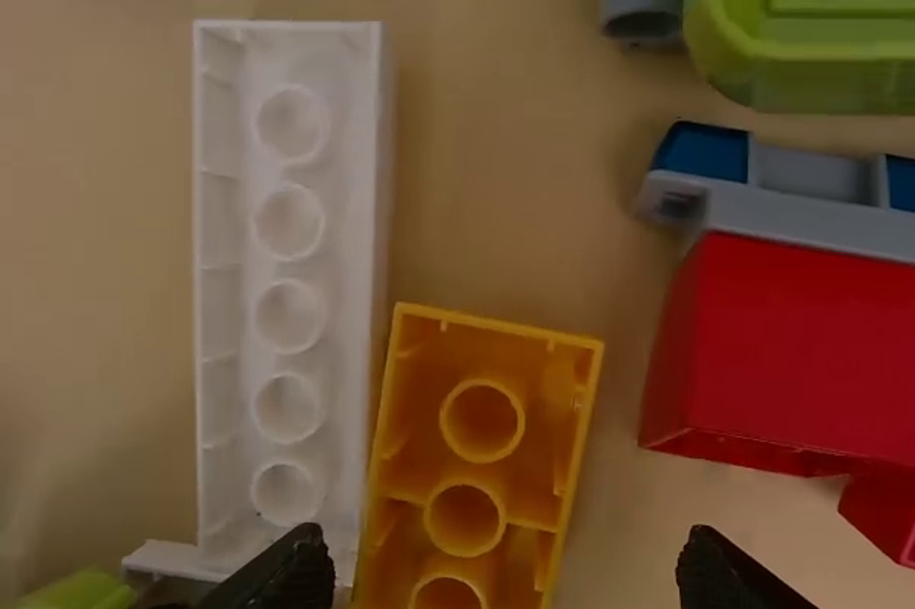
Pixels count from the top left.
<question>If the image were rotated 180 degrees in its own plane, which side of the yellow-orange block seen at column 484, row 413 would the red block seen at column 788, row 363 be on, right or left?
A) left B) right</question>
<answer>A) left</answer>
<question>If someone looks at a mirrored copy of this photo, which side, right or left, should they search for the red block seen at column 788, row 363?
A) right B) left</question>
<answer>B) left</answer>
